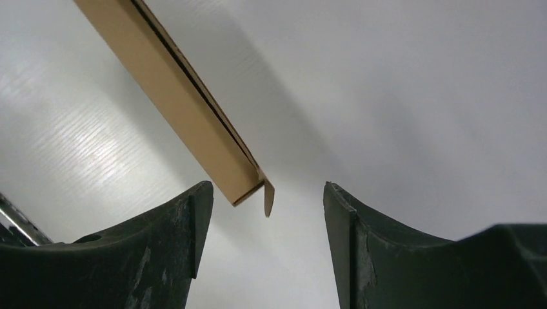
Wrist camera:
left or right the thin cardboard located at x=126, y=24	Left
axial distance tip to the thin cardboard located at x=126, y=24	9.5 cm
